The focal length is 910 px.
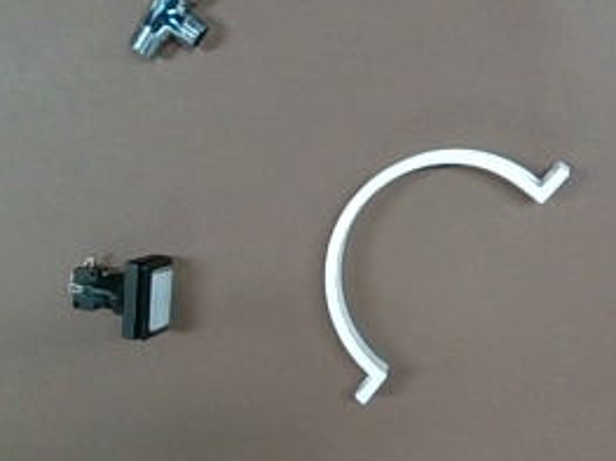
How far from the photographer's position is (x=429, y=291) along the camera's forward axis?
0.585m

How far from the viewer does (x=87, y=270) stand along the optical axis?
61.1 centimetres

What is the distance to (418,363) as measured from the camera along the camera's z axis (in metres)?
0.593

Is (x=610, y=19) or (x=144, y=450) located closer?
(x=610, y=19)

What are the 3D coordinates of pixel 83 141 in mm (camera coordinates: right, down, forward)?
(-142, -57, 611)

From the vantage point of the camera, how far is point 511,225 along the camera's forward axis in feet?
1.873

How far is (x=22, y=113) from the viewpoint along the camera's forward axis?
2.018 ft

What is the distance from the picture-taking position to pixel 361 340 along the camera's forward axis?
596 millimetres

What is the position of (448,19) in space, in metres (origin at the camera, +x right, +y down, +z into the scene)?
(0.088, -0.132, 0.561)

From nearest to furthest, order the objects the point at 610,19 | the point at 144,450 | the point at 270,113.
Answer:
the point at 610,19 → the point at 270,113 → the point at 144,450

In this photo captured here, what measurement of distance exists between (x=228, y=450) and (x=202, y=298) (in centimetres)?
10.5

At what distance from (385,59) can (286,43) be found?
6.3cm

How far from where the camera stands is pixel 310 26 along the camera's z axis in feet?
1.890

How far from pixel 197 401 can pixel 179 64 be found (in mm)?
222

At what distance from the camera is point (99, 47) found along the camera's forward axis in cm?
60.1

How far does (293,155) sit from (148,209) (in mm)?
102

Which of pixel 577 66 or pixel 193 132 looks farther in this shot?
pixel 193 132

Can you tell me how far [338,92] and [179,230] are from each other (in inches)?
5.42

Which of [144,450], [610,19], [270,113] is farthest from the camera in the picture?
[144,450]

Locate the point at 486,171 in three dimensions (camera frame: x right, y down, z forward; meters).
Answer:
(0.114, -0.037, 0.568)

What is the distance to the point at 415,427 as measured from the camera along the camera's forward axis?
599 mm

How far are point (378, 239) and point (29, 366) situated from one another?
0.822 ft
